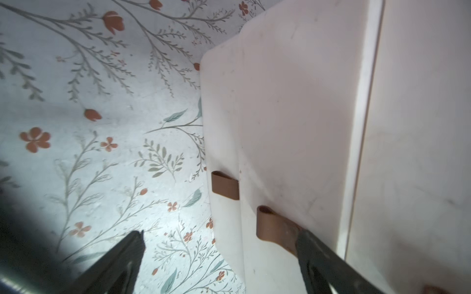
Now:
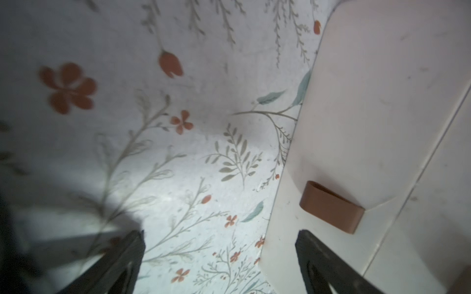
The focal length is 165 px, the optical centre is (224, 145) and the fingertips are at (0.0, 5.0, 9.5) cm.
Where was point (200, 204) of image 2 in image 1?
[139, 195]
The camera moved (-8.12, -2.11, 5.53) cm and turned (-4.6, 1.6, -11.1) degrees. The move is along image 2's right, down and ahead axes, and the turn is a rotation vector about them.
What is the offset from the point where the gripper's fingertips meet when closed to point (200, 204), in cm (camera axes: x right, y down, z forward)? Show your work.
Same point in image 1: (139, 195)
Lens distortion: small
Without the rotation = (139, 195) rotated by (4.6, -1.6, 11.1) degrees = (128, 164)
Parallax in x = 128 - 200 = -72 px
Pixels from centre = 128 - 224 = -96 px
Depth = (focal length · move right - pixels from centre · move ahead) / parallax = (165 · (-8.12) - (-96) · 5.53) / (-72) = (-1339.8 - (-530.88)) / (-72) = -808.92 / (-72) = 11.2 cm
Right of the camera ≈ -1.6 cm
Down from the camera ≈ 3.7 cm
Offset = (right, down, depth) - fingertips = (-1.6, 3.7, 11.2) - (0.0, 5.0, 9.5) = (-1.6, -1.3, 1.7) cm
If I closed now, would that point be between the fingertips? no
